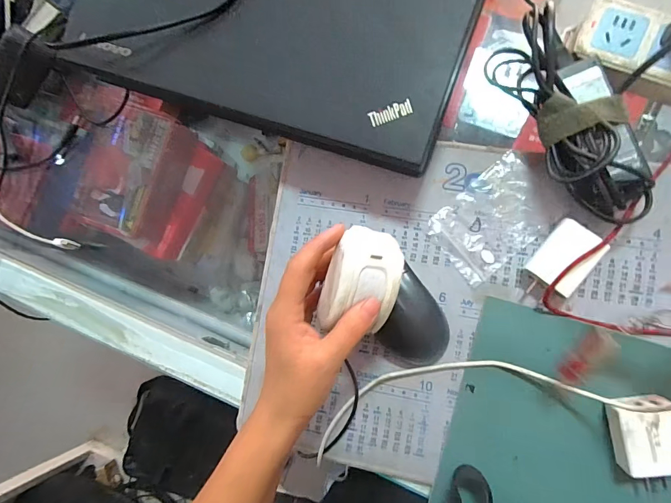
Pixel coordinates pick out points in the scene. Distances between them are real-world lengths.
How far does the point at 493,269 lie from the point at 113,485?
141.5 cm

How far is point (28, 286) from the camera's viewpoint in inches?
16.91

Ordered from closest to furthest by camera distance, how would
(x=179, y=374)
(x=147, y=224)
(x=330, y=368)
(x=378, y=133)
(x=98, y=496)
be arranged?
(x=330, y=368)
(x=378, y=133)
(x=179, y=374)
(x=147, y=224)
(x=98, y=496)

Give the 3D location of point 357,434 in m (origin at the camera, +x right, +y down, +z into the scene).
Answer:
(0.021, 0.161, 0.338)

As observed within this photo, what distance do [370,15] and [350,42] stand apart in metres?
0.026

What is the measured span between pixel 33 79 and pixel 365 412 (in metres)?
0.463

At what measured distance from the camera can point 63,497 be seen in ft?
3.916

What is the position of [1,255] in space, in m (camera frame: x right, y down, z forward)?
(-0.359, 0.004, 0.449)

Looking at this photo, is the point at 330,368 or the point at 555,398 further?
the point at 555,398

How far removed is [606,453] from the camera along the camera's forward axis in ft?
0.942

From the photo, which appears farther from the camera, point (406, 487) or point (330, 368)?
point (406, 487)

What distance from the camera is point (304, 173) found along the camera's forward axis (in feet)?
1.199

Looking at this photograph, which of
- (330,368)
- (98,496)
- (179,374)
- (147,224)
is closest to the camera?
(330,368)

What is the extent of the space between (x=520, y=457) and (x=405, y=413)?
0.321ft

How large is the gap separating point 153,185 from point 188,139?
7.6 cm

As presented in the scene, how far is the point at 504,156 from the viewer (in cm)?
32.4

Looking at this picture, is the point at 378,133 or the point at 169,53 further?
the point at 169,53

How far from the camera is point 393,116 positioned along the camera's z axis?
11.20 inches

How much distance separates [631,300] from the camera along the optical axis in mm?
292

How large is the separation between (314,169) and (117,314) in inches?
9.81

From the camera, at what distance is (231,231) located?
63.4 cm

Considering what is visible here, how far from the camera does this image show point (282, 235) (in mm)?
366

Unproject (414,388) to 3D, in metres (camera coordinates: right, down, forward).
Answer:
(0.069, 0.119, 0.330)
